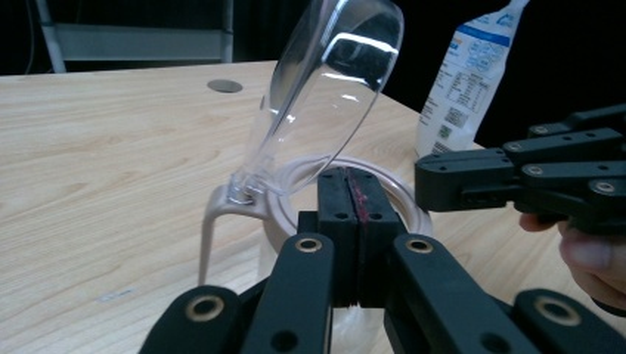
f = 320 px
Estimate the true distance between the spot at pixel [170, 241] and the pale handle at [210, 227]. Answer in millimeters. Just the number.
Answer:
96
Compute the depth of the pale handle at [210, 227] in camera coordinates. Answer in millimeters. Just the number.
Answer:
150
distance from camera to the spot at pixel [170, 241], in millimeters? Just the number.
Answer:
226
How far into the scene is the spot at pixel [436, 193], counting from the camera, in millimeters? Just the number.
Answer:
143
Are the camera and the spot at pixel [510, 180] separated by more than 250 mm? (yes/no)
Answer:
no
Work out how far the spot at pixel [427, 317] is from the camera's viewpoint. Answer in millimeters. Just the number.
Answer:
54
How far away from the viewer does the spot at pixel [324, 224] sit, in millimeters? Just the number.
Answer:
81
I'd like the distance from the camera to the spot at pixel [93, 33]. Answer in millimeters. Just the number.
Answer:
1329
